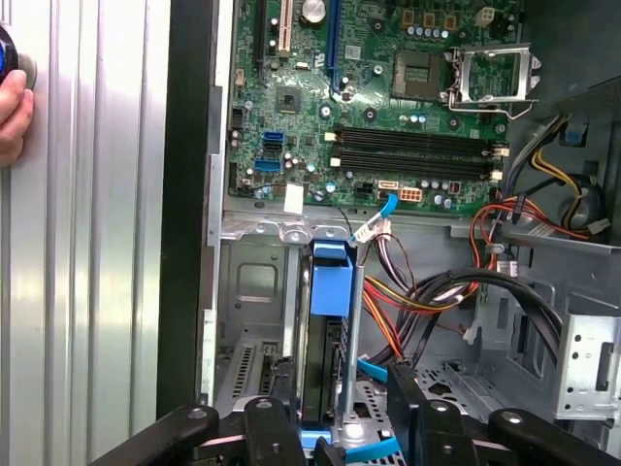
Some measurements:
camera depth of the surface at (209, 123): 18 cm
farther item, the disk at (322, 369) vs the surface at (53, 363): The surface at (53, 363)
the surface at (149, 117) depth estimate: 35 cm
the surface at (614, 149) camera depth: 36 cm
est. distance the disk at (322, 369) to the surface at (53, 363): 30 cm
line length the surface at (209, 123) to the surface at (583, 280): 25 cm
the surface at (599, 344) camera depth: 21 cm
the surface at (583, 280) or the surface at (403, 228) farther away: The surface at (403, 228)
